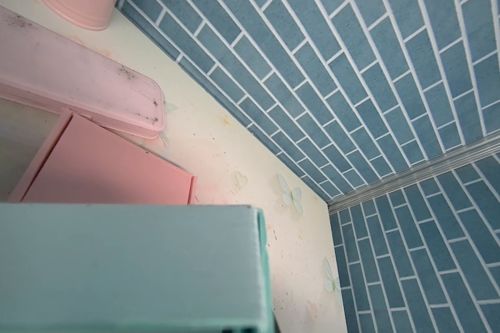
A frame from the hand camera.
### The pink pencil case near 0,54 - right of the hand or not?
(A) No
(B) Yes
(A)

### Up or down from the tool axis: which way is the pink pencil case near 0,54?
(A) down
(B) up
(B)

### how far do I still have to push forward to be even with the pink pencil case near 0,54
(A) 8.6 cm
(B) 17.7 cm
(B)

